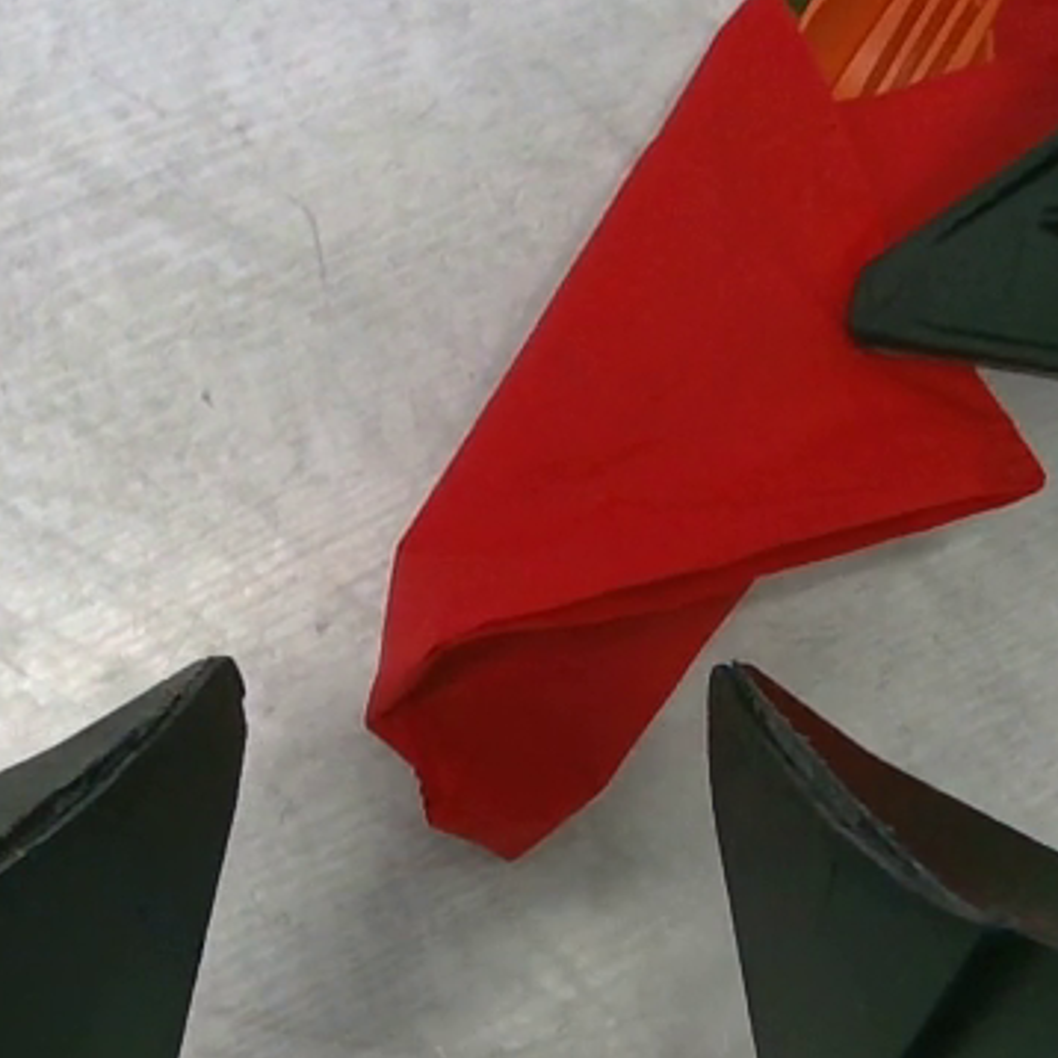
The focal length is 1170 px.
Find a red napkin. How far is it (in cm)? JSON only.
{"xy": [690, 435], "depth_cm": 21.0}
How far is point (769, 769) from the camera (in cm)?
11.4
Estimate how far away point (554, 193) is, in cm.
23.3
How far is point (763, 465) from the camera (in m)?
0.207
